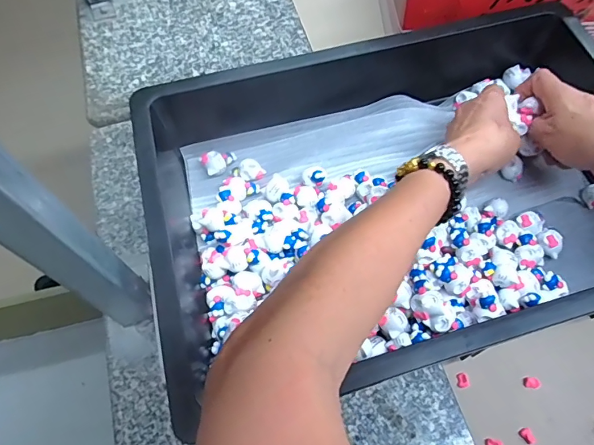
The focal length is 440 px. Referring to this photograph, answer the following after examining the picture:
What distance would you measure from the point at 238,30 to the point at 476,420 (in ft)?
1.743

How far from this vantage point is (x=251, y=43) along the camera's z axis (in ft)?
1.893

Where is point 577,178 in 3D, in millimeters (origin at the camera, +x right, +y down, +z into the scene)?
(291, -45, 430)

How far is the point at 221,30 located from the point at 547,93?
406 millimetres

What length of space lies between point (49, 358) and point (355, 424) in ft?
2.699

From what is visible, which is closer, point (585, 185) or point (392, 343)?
point (392, 343)

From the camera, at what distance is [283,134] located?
489mm

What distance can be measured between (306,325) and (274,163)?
27.6 cm

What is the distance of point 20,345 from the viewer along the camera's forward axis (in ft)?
3.069

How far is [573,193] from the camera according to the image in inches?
16.86

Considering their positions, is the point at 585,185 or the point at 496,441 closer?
the point at 496,441

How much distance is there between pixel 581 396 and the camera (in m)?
0.350

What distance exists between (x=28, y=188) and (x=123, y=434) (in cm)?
22.2

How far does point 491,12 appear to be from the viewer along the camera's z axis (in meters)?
0.457

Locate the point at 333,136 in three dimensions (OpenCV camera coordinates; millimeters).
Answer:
(41, -91, 471)

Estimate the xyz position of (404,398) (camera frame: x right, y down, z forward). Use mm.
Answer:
(94, 151, 361)

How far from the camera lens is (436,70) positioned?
503 mm

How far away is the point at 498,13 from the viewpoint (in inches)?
17.99

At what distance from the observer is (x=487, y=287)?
367 mm

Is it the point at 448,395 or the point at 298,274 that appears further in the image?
the point at 448,395

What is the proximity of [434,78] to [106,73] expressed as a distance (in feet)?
1.299

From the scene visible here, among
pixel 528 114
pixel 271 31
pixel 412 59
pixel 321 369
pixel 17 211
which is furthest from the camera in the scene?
pixel 271 31

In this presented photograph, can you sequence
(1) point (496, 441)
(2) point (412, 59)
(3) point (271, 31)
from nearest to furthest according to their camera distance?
(1) point (496, 441), (2) point (412, 59), (3) point (271, 31)
